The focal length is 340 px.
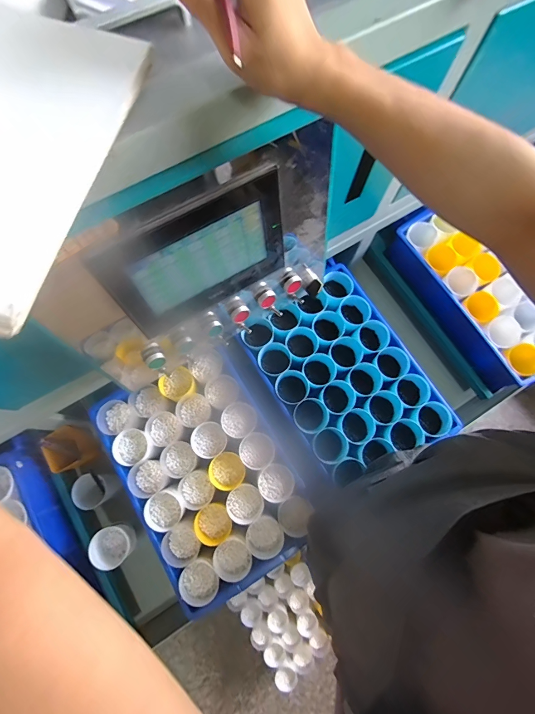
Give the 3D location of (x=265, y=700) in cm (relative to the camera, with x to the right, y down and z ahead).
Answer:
(-0.5, 110.6, 109.7)

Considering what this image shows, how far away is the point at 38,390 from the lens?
1.670ft

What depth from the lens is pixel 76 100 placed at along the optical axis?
0.237m

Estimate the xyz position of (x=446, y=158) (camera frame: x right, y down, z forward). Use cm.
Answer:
(14.0, -15.5, 26.5)

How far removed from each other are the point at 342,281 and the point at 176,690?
2.205ft

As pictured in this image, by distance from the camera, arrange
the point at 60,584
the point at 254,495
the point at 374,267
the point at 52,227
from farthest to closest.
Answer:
the point at 374,267, the point at 254,495, the point at 52,227, the point at 60,584

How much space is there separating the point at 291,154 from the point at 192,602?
65.5 centimetres

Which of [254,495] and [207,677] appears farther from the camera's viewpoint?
[207,677]

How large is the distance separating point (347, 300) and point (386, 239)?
0.672 feet

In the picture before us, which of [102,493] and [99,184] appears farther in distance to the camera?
[102,493]

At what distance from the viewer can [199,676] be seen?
3.554 ft

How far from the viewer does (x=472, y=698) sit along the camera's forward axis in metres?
0.153

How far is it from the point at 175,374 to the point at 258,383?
165mm

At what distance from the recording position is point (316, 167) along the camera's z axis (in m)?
0.363

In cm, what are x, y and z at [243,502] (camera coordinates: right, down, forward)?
(-4.4, 26.1, 61.2)

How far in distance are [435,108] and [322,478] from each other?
0.534 m

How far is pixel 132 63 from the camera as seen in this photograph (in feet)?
0.769

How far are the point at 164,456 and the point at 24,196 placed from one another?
1.630 ft

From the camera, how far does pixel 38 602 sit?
0.478ft

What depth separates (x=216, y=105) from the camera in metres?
0.276

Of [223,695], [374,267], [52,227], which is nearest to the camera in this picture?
[52,227]

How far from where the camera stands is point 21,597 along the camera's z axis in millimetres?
145

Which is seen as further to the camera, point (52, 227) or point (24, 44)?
point (24, 44)
